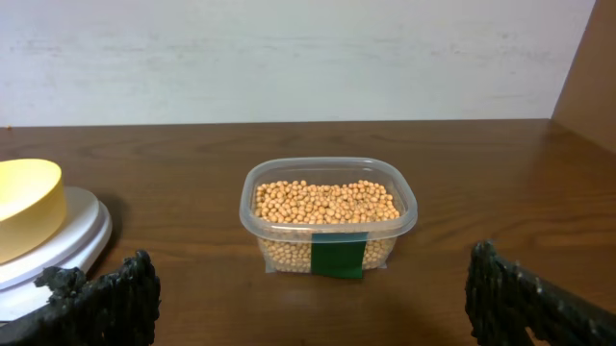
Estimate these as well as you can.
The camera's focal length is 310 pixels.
so where's the green label relative to the camera? x, y, z please, in inches, axes x right, y down, z forward. Answer: (1.1, 2.9, 10.6)
